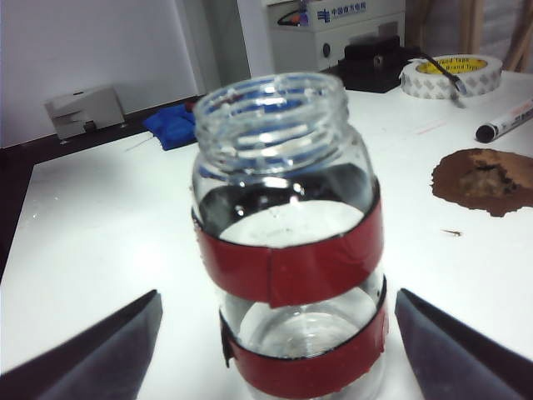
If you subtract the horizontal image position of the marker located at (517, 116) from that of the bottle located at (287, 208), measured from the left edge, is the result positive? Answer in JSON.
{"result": "no"}
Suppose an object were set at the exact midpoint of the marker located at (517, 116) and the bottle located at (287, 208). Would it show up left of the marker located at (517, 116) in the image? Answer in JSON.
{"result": "yes"}
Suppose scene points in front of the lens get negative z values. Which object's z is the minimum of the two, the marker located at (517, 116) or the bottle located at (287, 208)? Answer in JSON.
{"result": "the marker"}
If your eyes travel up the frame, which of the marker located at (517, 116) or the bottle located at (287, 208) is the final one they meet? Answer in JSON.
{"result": "the marker"}
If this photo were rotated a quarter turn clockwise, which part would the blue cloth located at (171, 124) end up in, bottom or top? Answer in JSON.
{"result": "top"}
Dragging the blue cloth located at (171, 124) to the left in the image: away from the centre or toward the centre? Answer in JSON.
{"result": "away from the centre"}
